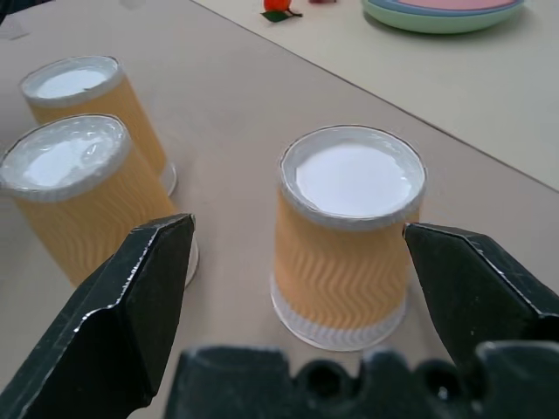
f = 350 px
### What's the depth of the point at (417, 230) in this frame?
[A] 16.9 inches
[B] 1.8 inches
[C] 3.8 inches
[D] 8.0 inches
C

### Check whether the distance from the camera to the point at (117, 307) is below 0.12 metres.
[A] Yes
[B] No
A

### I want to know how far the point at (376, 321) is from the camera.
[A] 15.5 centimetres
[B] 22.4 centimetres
A

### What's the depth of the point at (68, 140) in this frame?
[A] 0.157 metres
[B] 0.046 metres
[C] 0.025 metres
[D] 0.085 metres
A

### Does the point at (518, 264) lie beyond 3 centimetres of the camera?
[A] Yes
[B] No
A

